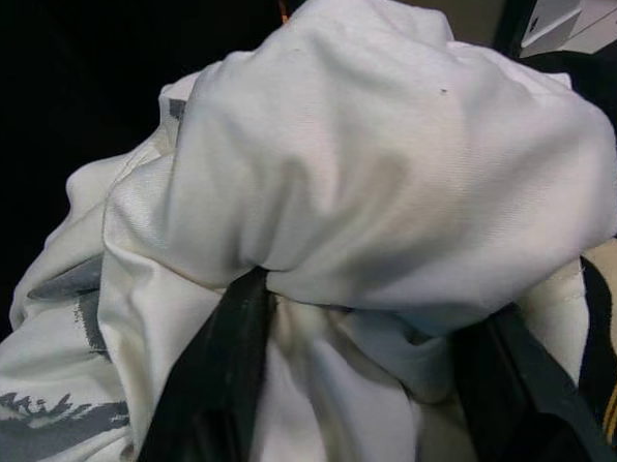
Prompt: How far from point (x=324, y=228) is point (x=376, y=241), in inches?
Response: Around 0.4 inches, point to point.

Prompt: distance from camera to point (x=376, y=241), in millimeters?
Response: Depth: 72 millimeters.

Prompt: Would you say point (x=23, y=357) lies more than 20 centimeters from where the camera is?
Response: No.

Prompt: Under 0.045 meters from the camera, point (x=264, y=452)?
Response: No.

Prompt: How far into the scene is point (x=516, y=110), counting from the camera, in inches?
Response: 2.8 inches or so.

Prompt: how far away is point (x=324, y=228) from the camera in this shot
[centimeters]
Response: 7.8 centimeters.

